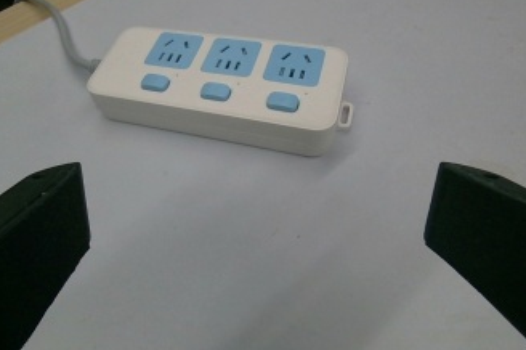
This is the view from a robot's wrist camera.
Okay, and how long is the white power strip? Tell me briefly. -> Maybe 17.5 centimetres.
